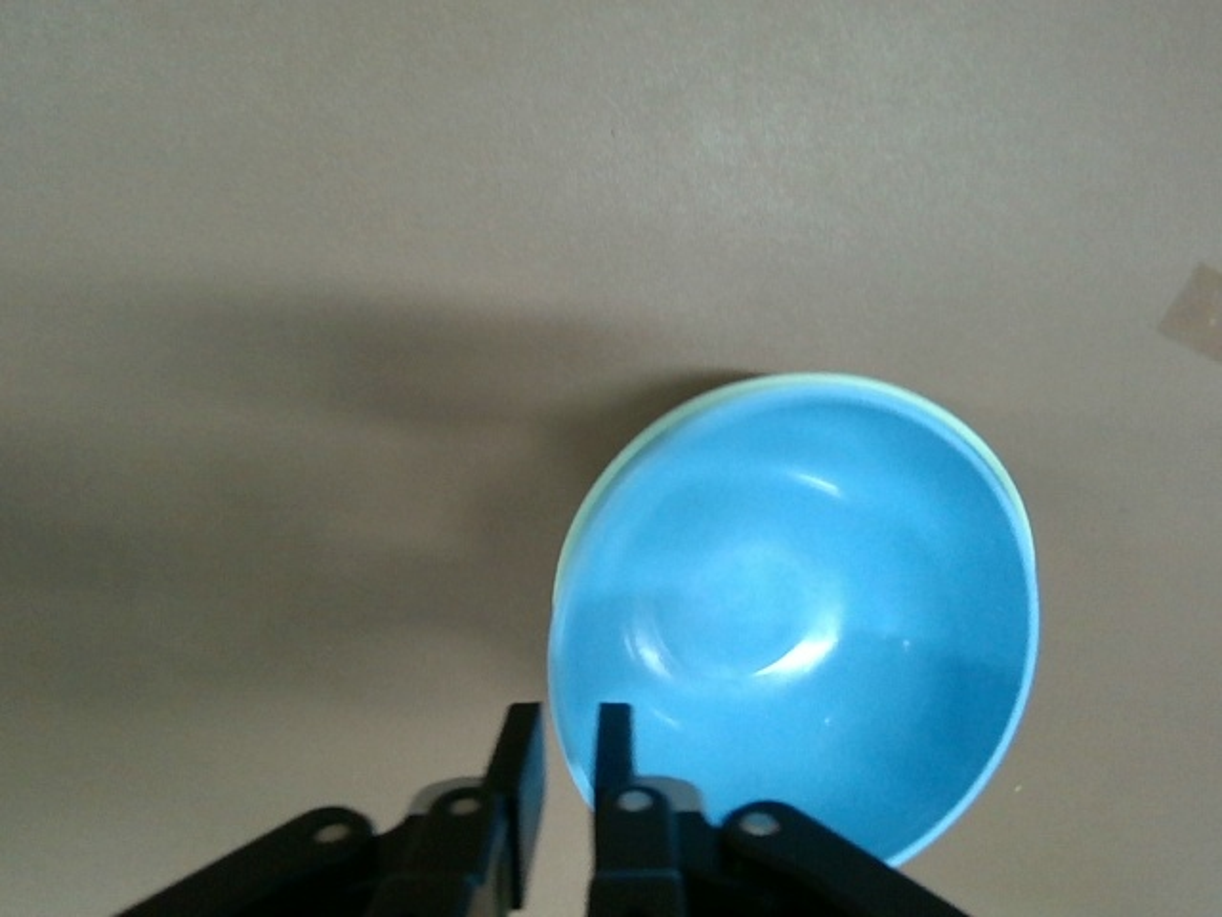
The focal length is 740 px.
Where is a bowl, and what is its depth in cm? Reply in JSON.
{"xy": [795, 574], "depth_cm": 22.6}
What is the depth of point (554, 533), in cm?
25.7
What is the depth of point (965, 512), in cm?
19.1
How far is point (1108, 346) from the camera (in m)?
0.243
